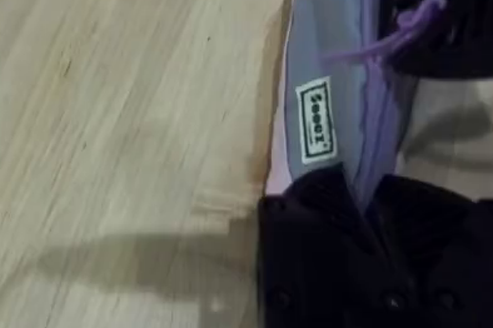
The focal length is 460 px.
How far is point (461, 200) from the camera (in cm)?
16.3
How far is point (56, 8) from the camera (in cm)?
28.8
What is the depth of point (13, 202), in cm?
25.3
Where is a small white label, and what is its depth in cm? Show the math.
Position in the image: (317, 125)
Opposite edges: (312, 80), (319, 160)
Size in pixels = √((319 - 312)² + (160 - 80)²) = 80 px
Real size ≈ 3.6 cm
Depth = focal length × real size / size in pixels = 460 × 3.6 / 80 = 20.7 cm
